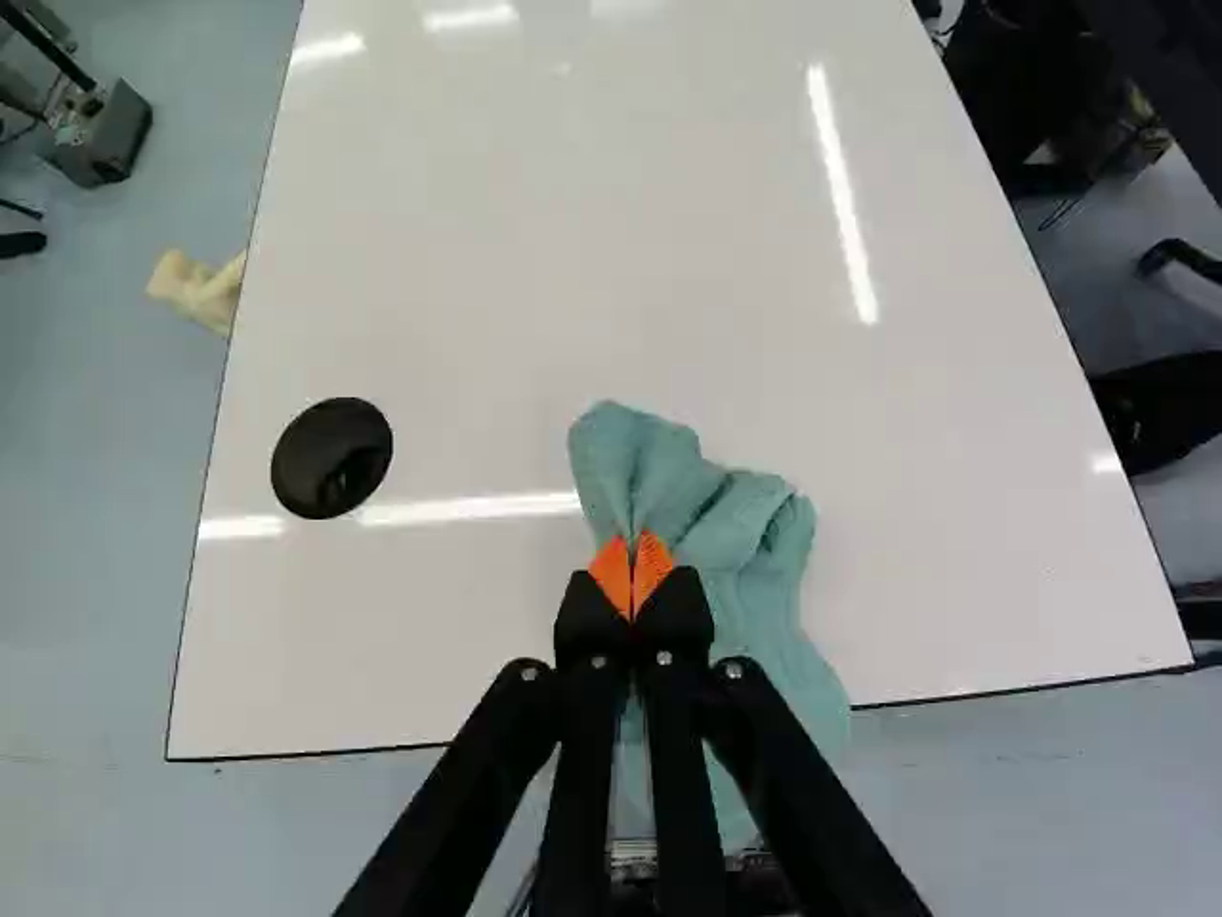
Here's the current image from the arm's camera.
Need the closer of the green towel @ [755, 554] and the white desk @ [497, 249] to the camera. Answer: The green towel.
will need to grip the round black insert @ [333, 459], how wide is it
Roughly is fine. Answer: 8 centimeters.
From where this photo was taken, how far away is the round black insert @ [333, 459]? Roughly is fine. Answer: 29 centimeters.
